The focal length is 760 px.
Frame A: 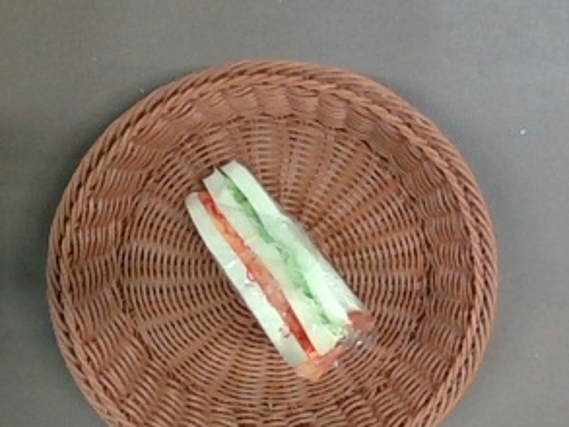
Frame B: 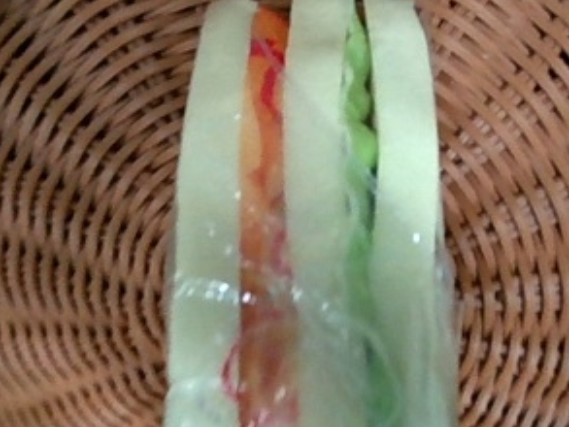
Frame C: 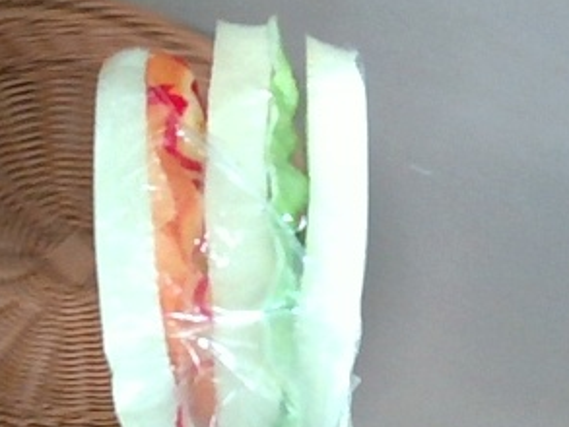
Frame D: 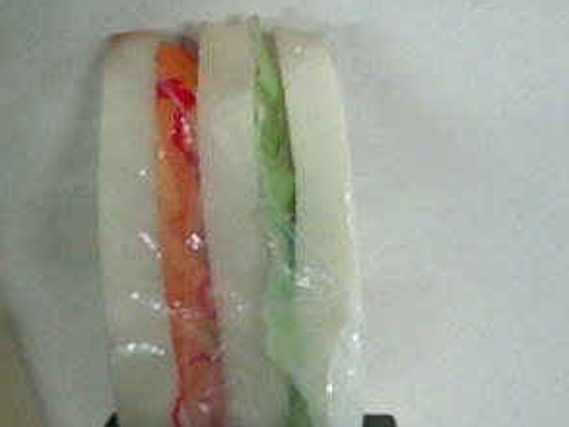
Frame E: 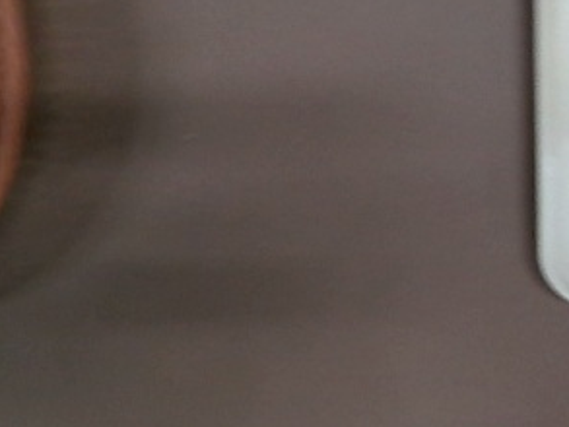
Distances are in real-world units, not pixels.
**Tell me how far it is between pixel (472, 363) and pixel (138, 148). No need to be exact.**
8 inches

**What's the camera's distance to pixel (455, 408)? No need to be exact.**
16 inches

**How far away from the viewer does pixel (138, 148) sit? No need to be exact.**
15 inches

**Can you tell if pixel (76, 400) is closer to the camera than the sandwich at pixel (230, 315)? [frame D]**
No

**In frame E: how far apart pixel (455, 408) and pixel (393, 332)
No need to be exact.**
2 inches

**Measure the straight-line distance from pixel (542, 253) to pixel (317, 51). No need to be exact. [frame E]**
6 inches

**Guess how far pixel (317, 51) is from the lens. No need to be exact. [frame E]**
14 inches

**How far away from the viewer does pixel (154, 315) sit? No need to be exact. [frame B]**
8 inches

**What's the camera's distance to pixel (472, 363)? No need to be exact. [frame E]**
15 inches

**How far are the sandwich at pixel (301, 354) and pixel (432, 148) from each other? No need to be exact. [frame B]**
2 inches

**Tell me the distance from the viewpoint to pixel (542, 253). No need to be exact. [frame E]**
14 inches

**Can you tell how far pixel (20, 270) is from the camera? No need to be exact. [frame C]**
17 inches

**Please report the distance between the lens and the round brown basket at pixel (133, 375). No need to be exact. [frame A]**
21 inches

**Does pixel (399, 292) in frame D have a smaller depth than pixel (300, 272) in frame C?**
No

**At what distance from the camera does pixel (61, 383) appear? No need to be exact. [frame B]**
9 inches

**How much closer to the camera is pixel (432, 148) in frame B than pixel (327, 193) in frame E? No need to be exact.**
9 inches

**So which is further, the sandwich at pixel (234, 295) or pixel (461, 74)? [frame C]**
Pixel (461, 74)

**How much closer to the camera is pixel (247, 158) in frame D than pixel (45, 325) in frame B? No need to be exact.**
3 inches

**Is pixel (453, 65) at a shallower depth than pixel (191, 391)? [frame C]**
No

